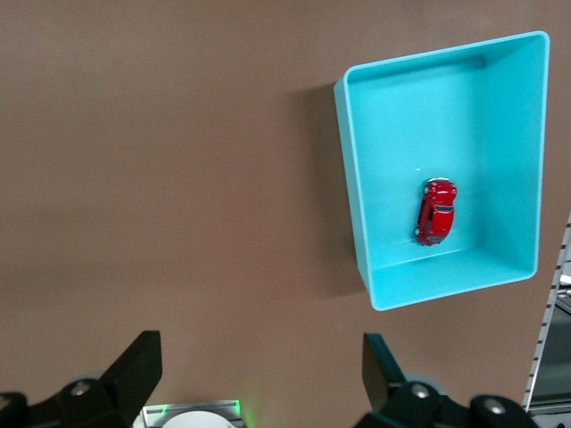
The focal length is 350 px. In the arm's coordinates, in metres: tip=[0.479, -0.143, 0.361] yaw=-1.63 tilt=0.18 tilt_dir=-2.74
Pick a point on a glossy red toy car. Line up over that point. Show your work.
Glossy red toy car: pixel (437, 209)
Where the gripper would land: (257, 188)
Gap right in the picture ≈ 0.266 m
Gap up in the picture ≈ -0.031 m
Picture right, in the arm's axes = (cos(yaw), sin(yaw)) = (cos(-1.63), sin(-1.63)) = (-0.059, -0.998)
Picture up, in the arm's axes = (-sin(yaw), cos(yaw)) = (0.998, -0.059)
Move = gap right * picture right + gap up * picture up = 0.266 * (-0.059, -0.998) + (-0.031) * (0.998, -0.059) = (-0.047, -0.264) m
Goal = tip + move = (0.479, -0.143) + (-0.047, -0.264) = (0.432, -0.407) m
Distance to move = sqrt((-0.047)^2 + (-0.264)^2) = 0.268 m
Lined up already (within 0.02 m)? 0.268 >= 0.02, so no
